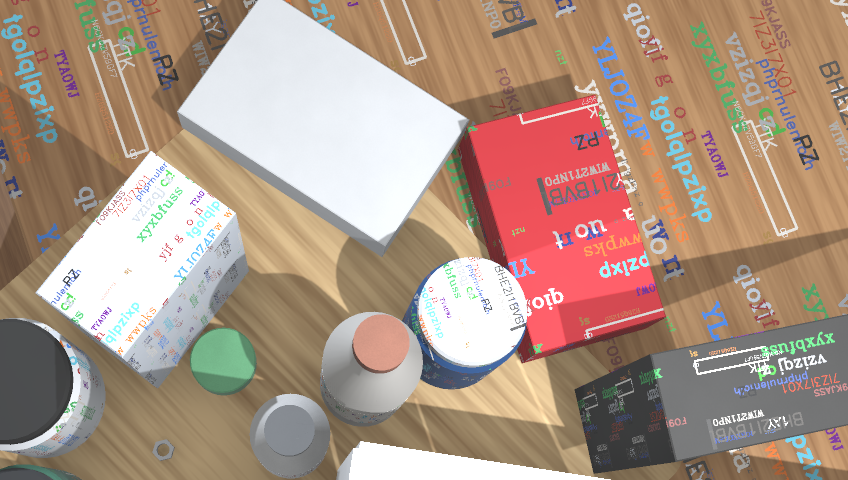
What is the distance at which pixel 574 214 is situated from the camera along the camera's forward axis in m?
0.93

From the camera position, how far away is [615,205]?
0.93 meters

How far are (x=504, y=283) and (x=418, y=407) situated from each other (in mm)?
156

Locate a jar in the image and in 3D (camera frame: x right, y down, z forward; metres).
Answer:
(466, 321), at (0.026, 0.049, 0.828)

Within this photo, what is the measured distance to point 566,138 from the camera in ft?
3.07

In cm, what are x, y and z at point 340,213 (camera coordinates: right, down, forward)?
(-5.7, -1.8, 93.1)

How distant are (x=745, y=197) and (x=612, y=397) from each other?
229 millimetres

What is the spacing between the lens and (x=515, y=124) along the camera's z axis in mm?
935

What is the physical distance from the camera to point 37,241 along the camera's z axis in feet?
3.12

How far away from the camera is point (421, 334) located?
841 millimetres

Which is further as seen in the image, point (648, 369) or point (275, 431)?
point (275, 431)

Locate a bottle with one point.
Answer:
(369, 368)

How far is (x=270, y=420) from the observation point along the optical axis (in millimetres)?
813

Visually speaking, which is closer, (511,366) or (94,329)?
(94,329)

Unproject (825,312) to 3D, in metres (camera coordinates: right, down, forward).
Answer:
(0.291, 0.052, 0.990)

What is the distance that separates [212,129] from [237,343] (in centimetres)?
14.7

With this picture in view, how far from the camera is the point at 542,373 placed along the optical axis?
963 mm

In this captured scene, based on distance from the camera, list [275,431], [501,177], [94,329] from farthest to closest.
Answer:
[501,177]
[275,431]
[94,329]

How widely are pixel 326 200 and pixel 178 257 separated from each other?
0.602 ft
